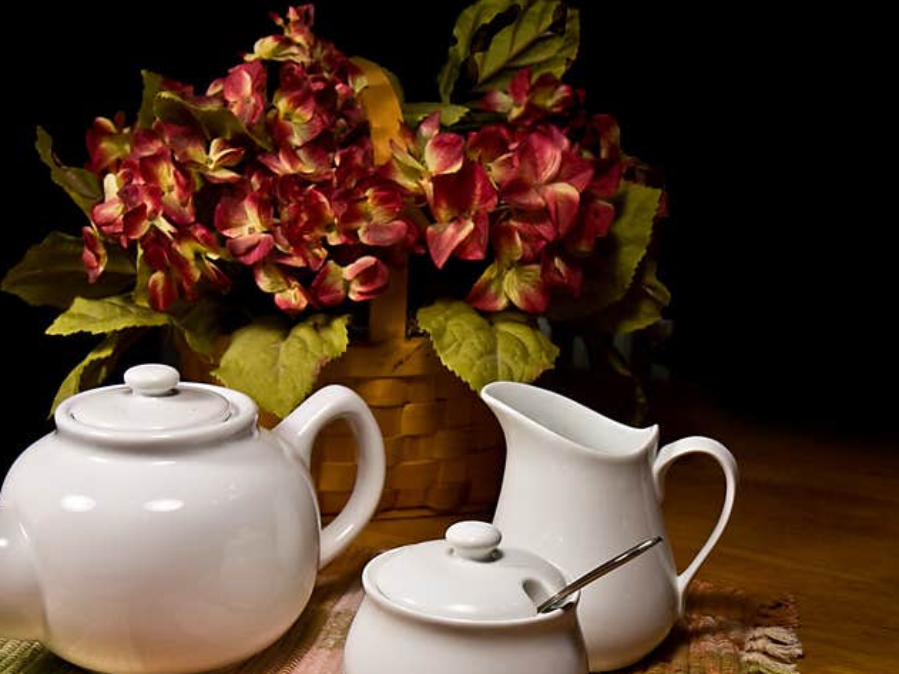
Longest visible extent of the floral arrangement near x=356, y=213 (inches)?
About 12.8in.

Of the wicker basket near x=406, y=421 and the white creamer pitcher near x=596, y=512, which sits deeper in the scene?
The wicker basket.

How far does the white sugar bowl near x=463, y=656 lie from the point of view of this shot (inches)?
About 33.2in.

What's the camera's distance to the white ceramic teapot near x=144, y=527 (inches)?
About 35.6in.

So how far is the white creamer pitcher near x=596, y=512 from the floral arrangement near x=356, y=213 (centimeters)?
About 20.7cm.

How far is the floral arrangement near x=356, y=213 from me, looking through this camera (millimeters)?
About 1056mm.

